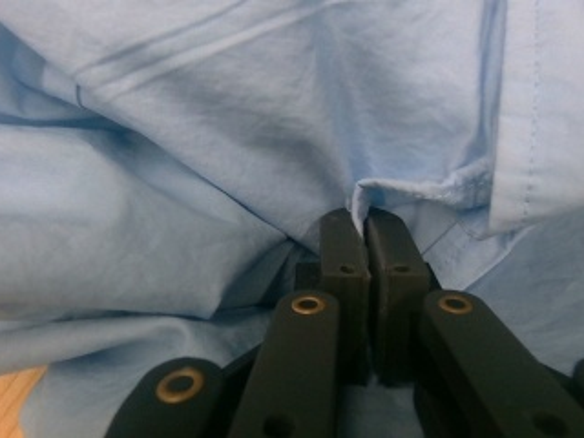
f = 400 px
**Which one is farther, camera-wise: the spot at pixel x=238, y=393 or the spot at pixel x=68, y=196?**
spot at pixel x=68, y=196

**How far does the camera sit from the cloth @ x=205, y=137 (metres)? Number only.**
0.097

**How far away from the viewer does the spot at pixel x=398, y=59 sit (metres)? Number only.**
0.109

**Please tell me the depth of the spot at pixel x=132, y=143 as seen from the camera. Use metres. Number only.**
0.107

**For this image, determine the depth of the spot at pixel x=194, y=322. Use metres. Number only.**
0.104

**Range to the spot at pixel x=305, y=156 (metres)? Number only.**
0.101

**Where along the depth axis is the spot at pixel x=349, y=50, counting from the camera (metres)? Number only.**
0.110

